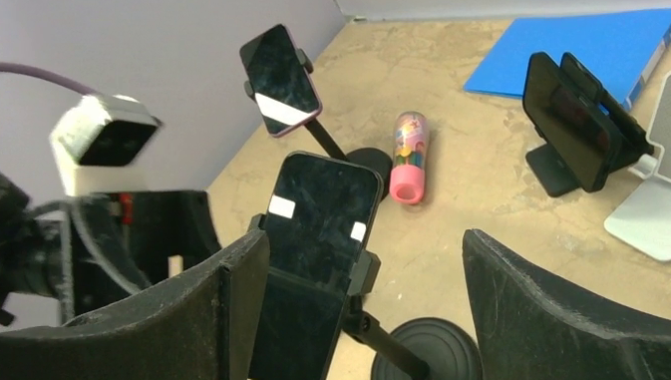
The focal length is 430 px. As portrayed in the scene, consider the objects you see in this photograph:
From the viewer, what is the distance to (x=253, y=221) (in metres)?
0.29

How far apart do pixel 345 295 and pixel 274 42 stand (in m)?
0.38

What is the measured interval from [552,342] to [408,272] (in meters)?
0.42

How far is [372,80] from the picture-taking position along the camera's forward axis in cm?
75.6

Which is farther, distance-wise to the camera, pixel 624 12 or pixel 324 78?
pixel 324 78

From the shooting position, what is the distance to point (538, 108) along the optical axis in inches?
17.35

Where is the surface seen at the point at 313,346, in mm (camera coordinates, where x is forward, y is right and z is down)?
(257, -13, 93)

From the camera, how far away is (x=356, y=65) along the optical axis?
814 millimetres

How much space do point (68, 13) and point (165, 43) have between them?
0.14m

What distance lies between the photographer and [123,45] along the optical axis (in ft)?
2.31

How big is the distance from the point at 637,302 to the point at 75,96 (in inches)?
30.07

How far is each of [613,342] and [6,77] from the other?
76.8 cm

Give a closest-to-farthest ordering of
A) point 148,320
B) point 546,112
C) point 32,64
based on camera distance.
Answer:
point 148,320 < point 546,112 < point 32,64

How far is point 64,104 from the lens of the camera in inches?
26.41

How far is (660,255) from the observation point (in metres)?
0.35

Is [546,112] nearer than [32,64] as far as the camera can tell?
Yes

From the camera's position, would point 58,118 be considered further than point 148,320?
Yes

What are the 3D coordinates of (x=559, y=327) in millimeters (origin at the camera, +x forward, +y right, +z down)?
(72, 39, 24)

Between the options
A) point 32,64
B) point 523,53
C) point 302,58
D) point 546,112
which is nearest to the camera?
point 546,112

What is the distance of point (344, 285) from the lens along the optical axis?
0.26m

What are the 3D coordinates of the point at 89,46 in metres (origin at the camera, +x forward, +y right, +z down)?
(0.676, -0.368, -0.215)

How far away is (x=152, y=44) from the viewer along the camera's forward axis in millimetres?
731

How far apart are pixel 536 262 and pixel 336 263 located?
0.833 ft
